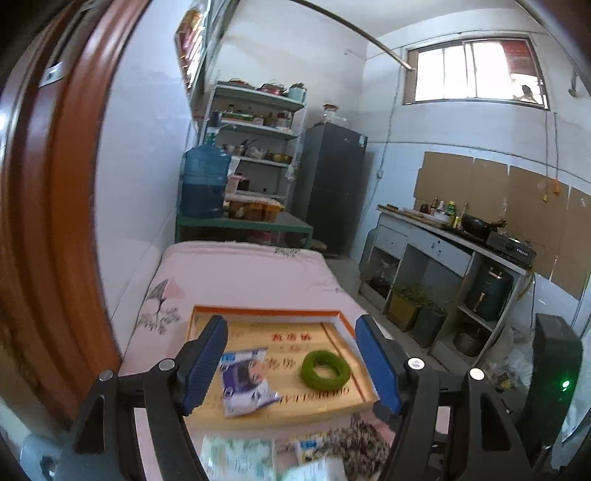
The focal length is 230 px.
How far off is the surface at (301,397) from whoever took this picture?
0.278 m
Relative to the surface at (453,134), how far back does the surface at (300,203) sit?
1.021 m
What's farther from the viewpoint: the surface at (281,432) or the surface at (151,166)?
the surface at (151,166)
Can you estimate how far the surface at (281,432) is from the surface at (396,147)?
2.573 m
whats closer to the camera the surface at (396,147) or the surface at (160,133)
the surface at (160,133)
Give the 3D distance separating the surface at (300,203) and the surface at (301,397).
2.301 m
what is distance between the surface at (453,134) and the surface at (160,133)
2.171 m
